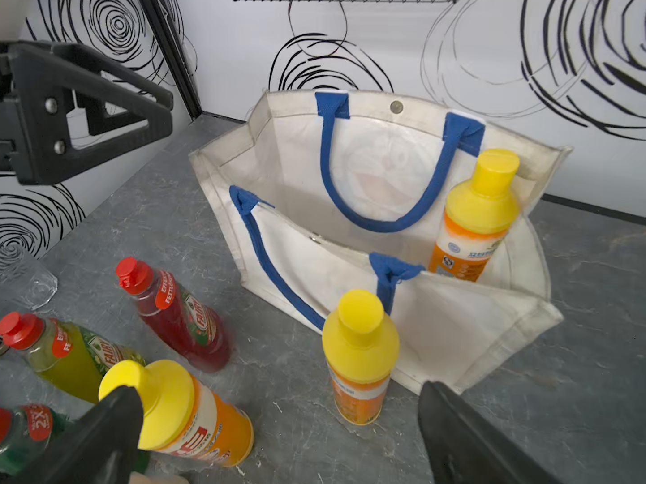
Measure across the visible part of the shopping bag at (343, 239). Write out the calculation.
True size: about 31.4 cm
Endpoints: (223, 234), (541, 249)
Size in the image = sqrt((541 - 223)^2 + (249 - 234)^2) = 318 px
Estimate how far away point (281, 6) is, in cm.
57.2
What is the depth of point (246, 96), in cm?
77.8
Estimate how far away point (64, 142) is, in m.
0.173
